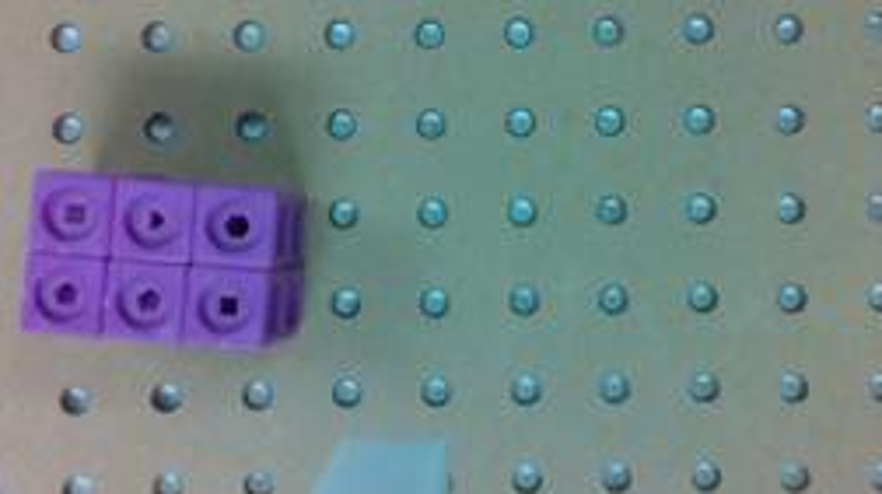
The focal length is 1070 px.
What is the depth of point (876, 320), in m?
0.31
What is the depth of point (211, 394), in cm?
30.5
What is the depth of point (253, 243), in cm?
27.0
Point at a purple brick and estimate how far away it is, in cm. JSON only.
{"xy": [64, 299], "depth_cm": 27.2}
